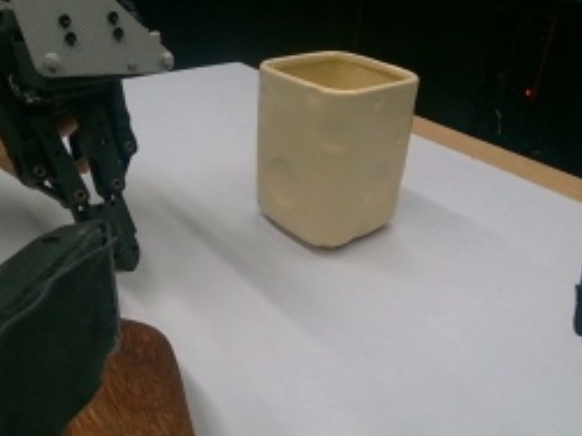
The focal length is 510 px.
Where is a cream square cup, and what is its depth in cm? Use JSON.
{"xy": [335, 96], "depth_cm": 27.7}
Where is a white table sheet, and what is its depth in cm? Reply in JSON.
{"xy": [388, 360], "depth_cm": 25.6}
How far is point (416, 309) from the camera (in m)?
0.29
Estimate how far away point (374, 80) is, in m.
0.34
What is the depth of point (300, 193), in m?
0.32
